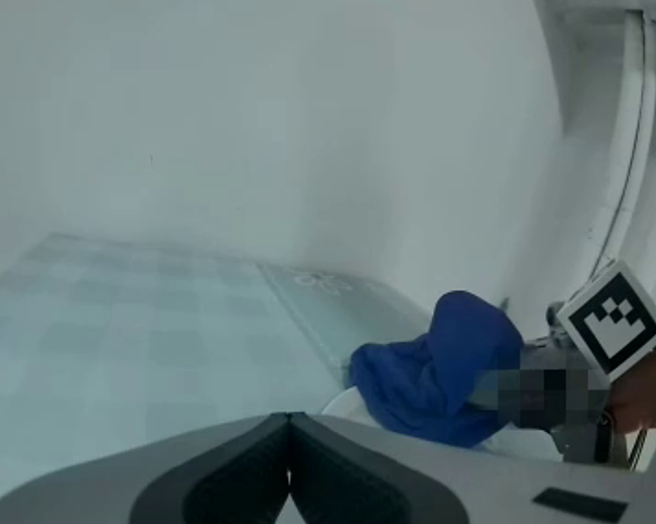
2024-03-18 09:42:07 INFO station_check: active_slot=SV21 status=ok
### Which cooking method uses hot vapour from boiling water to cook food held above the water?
Steaming

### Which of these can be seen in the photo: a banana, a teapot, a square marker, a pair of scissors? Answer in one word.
Marker

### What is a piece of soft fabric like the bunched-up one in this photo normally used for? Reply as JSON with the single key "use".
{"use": "wiping or drying things"}

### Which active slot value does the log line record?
The log line records the active slot as SV21.

### Does the cloth located at (445, 368) or the point at (421, 212) sit farther from the camera? Answer in JSON.
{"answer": "point at (421, 212)"}

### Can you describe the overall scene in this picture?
A pale checkered surface stretches across the left side in front of a plain, light-coloured wall. On the right, a bunched blue cloth sits beside another gripper-like device carrying a black-and-white square marker, with part of a hand at the edge. Dark gripper jaws show at the bottom of the frame.

